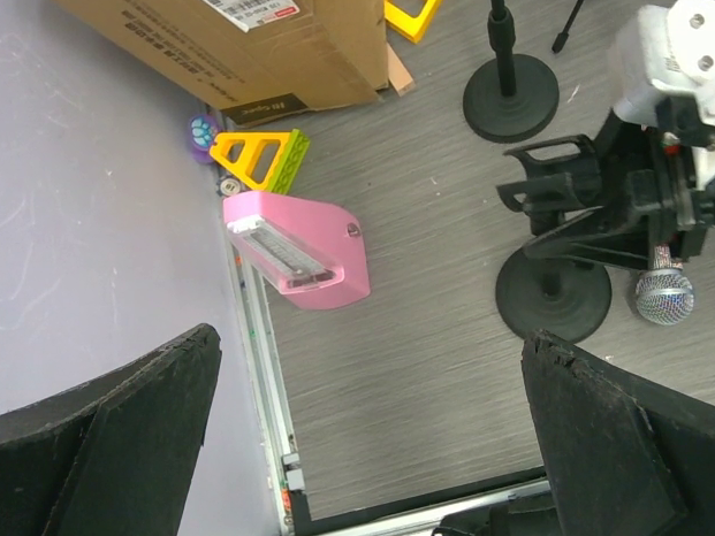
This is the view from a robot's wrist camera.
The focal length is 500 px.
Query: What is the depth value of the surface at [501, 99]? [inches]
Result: 22 inches
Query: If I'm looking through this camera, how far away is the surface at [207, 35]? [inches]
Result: 20 inches
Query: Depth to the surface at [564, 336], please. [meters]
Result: 0.49 meters
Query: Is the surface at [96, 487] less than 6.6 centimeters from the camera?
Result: No
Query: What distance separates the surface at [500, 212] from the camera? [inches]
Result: 22 inches
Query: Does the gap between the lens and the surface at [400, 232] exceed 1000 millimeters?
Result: No
